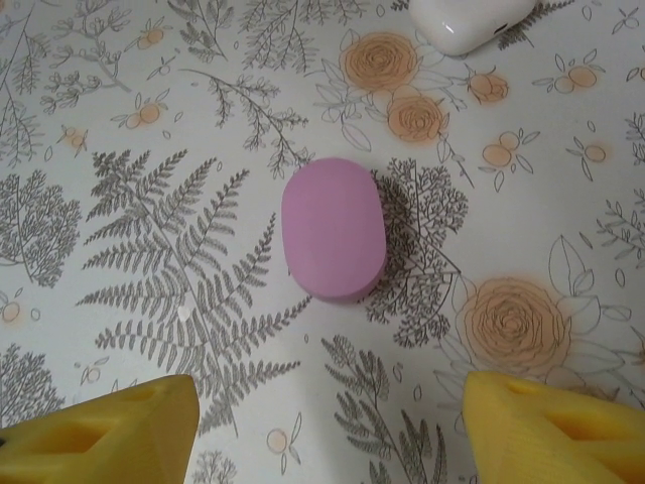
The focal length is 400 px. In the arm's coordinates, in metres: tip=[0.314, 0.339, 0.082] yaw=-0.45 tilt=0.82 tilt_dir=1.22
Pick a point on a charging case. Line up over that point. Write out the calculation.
Charging case: pixel (456, 25)
Where the gripper would land: (347, 393)
Gap right in the image ≈ 0.061 m
Gap up in the image ≈ 0.164 m
Image right, in the arm's axes = (cos(yaw), sin(yaw)) = (cos(-0.45), sin(-0.45)) = (0.900, -0.435)
Image up, in the arm's axes = (-sin(yaw), cos(yaw)) = (0.435, 0.900)
Move = gap right * image right + gap up * image up = 0.061 * (0.900, -0.435) + 0.164 * (0.435, 0.900) = (0.126, 0.121) m
Target = tip + move = (0.314, 0.339) + (0.126, 0.121) = (0.440, 0.460) m
Length of the move = sqrt(0.126^2 + 0.121^2) = 0.175 m
Already lined up (within 0.02 m)? 0.175 >= 0.02, so no
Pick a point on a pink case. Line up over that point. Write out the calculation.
Pink case: pixel (333, 214)
Where the gripper would land: (347, 393)
Gap right in the image ≈ -0.002 m
Gap up in the image ≈ 0.066 m
Image right, in the arm's axes = (cos(yaw), sin(yaw)) = (cos(-0.45), sin(-0.45)) = (0.900, -0.435)
Image up, in the arm's axes = (-sin(yaw), cos(yaw)) = (0.435, 0.900)
Move = gap right * image right + gap up * image up = -0.002 * (0.900, -0.435) + 0.066 * (0.435, 0.900) = (0.027, 0.060) m
Target = tip + move = (0.314, 0.339) + (0.027, 0.060) = (0.341, 0.399) m
Length of the move = sqrt(0.027^2 + 0.060^2) = 0.066 m
Already lined up (within 0.02 m)? 0.066 >= 0.02, so no
